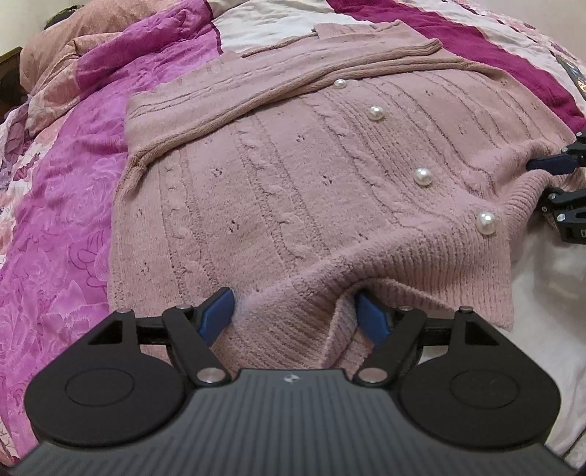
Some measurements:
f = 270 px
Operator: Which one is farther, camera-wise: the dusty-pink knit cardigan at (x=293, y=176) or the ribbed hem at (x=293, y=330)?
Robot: That's the dusty-pink knit cardigan.
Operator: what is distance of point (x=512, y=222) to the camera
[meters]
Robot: Approximately 0.136 meters.
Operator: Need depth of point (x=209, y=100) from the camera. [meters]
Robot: Estimated at 0.255 meters.
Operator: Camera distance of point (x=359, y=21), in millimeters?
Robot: About 426 millimeters.
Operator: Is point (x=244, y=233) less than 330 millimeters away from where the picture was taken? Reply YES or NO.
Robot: YES
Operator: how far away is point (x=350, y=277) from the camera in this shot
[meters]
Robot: Close to 0.128 meters.
